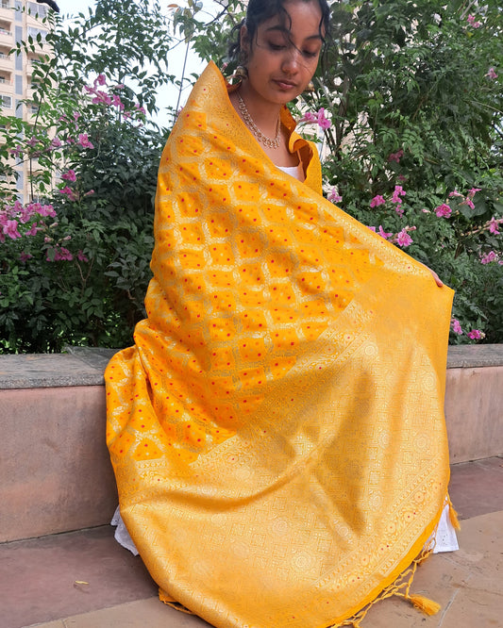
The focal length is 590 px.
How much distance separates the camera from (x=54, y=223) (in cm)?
285

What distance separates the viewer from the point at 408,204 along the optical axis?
145 inches

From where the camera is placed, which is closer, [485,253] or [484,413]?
[484,413]

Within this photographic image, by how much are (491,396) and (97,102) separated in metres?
2.44

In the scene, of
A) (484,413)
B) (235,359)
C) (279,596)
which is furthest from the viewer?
(484,413)

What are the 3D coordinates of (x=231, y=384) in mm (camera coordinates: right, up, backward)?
(-61, -216, -1826)

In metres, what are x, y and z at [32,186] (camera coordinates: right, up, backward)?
(-1.23, 0.72, -3.34)

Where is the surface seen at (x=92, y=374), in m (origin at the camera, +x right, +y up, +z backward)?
(-0.52, -0.20, -1.94)

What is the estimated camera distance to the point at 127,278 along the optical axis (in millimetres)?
2711

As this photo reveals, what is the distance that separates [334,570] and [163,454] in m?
0.58

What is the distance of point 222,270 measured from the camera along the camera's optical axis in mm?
1901

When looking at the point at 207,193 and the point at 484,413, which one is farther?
the point at 484,413

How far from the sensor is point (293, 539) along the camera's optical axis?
1606 mm

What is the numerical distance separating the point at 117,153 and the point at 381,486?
2000mm

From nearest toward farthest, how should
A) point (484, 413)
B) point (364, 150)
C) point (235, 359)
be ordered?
point (235, 359)
point (484, 413)
point (364, 150)

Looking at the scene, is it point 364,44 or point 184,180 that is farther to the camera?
point 364,44

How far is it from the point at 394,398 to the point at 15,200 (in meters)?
2.22

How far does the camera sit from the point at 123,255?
2.69 metres

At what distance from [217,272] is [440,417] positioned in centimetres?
82

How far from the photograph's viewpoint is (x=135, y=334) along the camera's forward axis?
203cm

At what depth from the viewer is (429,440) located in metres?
1.75

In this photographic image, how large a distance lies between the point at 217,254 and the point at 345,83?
2.45 metres

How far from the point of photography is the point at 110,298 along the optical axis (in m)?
2.85
